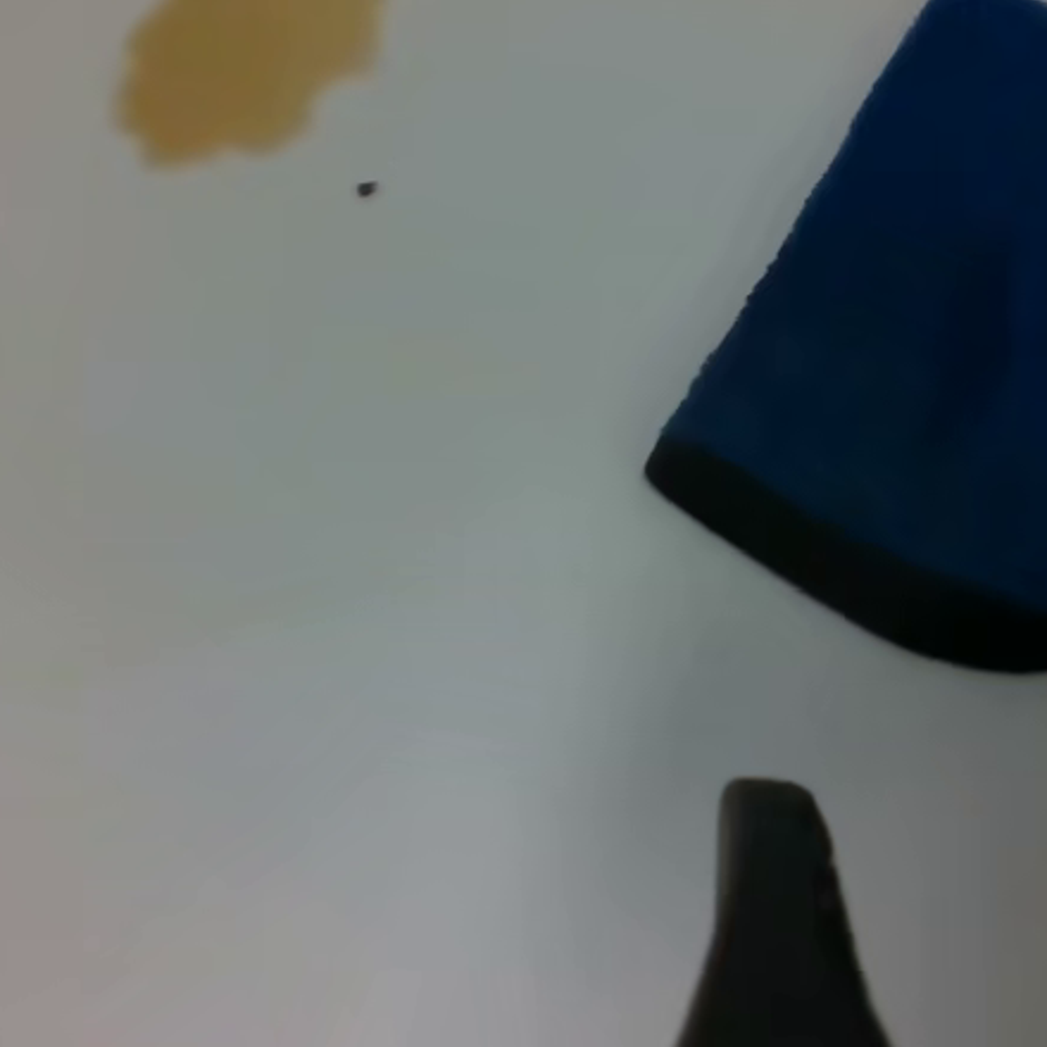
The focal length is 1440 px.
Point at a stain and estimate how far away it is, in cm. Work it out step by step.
Position in the image: (267, 17)
Endpoints: (151, 15), (374, 50)
Size in pixels = √((374 − 151)² + (50 − 15)²) = 226 px
Actual size ≈ 5.2 cm
Depth = focal length × actual size / size in pixels = 1440 × 5.2 / 226 = 33.1 cm
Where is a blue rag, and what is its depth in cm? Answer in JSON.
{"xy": [993, 410], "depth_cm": 29.6}
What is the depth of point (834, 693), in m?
0.30
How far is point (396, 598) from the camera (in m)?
0.31
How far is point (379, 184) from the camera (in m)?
0.32
